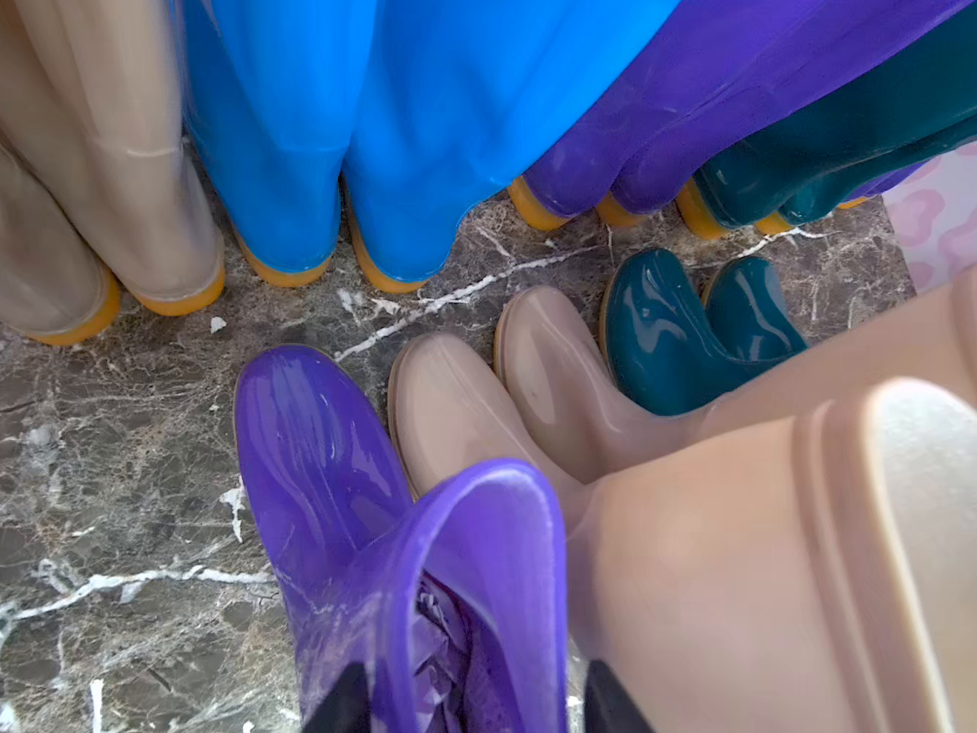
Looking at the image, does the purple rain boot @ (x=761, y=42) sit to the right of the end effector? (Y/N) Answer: Y
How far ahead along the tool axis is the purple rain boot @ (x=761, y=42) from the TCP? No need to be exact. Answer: 8 inches
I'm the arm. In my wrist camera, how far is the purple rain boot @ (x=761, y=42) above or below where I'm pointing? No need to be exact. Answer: 5 inches up
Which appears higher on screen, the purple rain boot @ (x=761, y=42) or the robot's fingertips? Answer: the purple rain boot @ (x=761, y=42)
